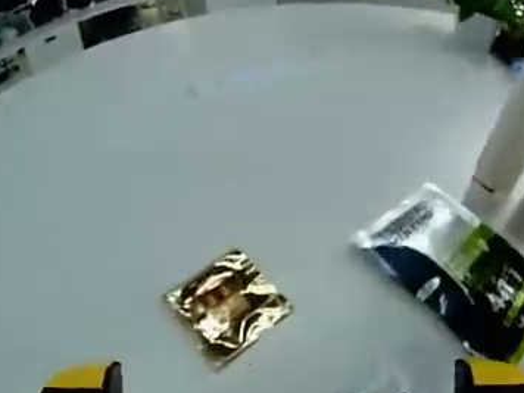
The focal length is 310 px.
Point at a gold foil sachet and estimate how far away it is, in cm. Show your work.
Location: (225, 305)
Edges: (195, 330), (263, 275)
Size in pixels = √((263 − 195)² + (330 − 275)²) = 87 px
Actual size ≈ 5.7 cm
Distance from the camera = focal length × actual size ÷ size in pixels = 310 × 5.7 ÷ 87 = 20.3 cm
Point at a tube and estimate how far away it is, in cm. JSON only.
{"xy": [512, 122], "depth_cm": 17.3}
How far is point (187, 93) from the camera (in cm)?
38.3
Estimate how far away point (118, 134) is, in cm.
32.3
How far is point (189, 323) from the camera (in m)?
0.184
